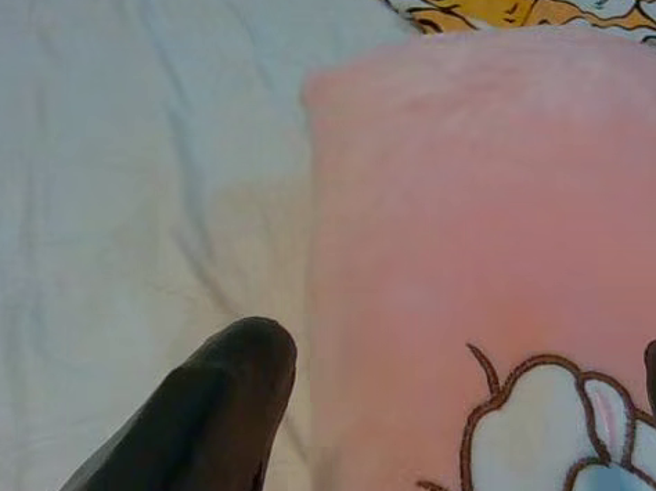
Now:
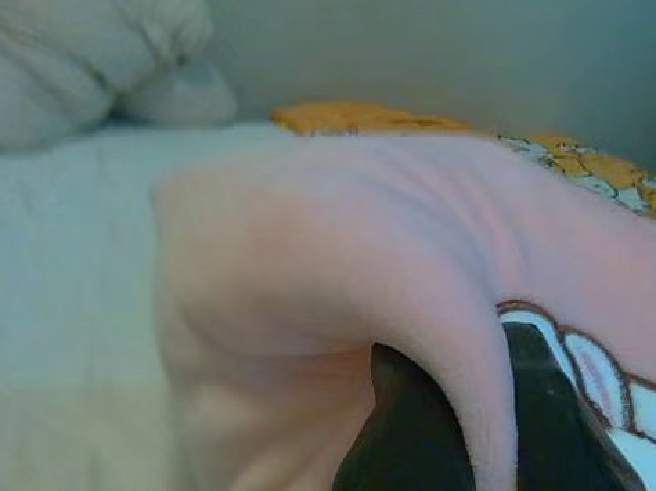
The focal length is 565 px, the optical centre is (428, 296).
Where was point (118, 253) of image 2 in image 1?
[47, 78]
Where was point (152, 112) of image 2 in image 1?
out of view
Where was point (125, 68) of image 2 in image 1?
out of view
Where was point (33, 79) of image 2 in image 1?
out of view
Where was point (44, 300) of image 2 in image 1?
out of view
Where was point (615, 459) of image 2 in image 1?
on the gripper
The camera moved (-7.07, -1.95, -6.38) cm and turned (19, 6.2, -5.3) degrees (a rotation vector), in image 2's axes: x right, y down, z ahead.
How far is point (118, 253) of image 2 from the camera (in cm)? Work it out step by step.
Same point in image 1: (47, 78)
Lens distortion: too large to triangulate
Estimated depth: about 56.6 cm
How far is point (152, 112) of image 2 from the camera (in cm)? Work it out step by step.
Same point in image 1: out of view, so can't triangulate
Estimated depth: about 91.7 cm
